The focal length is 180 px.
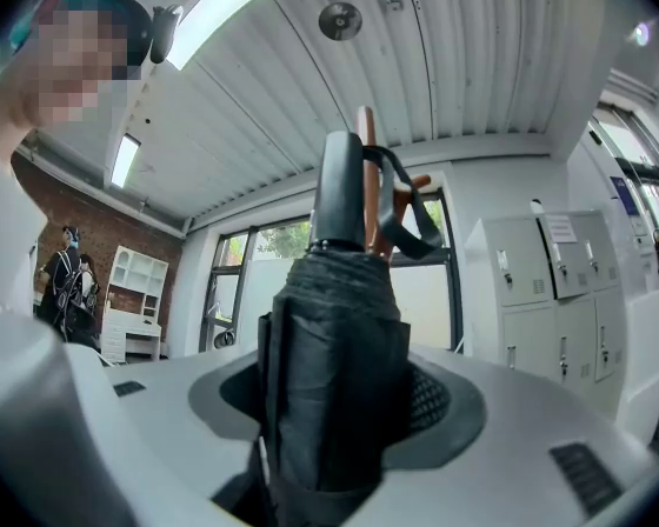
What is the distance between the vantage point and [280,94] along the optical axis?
1045 millimetres

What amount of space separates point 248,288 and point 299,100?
2.29 metres

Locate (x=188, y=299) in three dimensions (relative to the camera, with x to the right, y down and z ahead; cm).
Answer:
(-238.9, 64.1, 258.2)

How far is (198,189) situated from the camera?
7.343 feet

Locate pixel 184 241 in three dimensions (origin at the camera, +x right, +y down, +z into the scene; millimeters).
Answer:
(-3163, -425, 3250)

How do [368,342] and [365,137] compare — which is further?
[365,137]

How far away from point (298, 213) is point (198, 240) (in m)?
2.22

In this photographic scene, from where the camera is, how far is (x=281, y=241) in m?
2.35

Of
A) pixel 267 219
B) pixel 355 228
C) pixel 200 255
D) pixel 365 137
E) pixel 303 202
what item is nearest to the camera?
pixel 355 228

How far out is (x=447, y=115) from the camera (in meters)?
1.04

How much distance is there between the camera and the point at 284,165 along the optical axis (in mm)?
1828

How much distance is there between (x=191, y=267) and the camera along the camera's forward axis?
2805 mm

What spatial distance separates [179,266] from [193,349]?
1724 millimetres

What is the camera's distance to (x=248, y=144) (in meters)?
1.52

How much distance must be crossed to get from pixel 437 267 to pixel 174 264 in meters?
4.50

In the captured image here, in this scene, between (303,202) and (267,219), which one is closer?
(303,202)

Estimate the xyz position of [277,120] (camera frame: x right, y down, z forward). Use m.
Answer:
(-0.482, -1.266, 1.275)

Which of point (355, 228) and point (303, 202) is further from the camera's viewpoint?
point (303, 202)

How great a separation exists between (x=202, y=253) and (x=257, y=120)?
2.42 meters

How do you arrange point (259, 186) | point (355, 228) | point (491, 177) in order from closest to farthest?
point (355, 228)
point (491, 177)
point (259, 186)

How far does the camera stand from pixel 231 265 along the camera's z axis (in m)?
2.79

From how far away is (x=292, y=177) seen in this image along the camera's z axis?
6.502ft

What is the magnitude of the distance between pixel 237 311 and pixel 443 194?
2915mm
